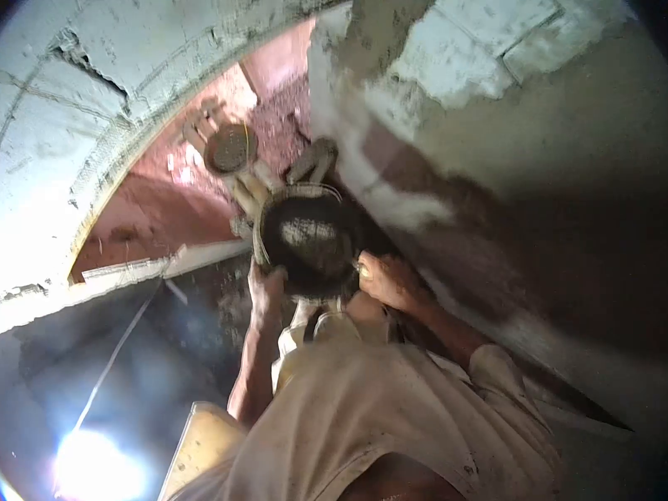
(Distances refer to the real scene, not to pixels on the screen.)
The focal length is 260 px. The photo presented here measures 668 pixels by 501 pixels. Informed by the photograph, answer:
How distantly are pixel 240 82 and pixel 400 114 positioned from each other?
2619 mm

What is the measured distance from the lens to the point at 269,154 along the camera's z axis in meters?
2.593

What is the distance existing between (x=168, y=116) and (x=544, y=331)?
1.497 m

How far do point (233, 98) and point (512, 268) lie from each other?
3153 millimetres

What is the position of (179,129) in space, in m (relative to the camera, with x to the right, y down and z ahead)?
(-0.955, -0.765, 1.264)

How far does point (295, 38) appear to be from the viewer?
1824 mm

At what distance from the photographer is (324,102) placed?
3.506 feet

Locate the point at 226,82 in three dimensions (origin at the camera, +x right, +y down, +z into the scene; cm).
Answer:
(-129.6, -206.5, 244.2)

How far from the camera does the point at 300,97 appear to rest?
265.7 centimetres

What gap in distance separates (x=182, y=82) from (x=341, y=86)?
25.12 inches

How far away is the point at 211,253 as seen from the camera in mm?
1149

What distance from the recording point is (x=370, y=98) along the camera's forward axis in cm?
73.1

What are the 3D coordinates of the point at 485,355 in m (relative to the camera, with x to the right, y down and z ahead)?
(0.225, 0.153, 0.309)

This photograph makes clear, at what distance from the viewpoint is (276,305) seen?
430 mm

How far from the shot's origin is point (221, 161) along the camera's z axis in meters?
1.160

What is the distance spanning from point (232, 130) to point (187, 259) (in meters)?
0.691

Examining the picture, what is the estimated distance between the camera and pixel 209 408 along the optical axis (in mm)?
274
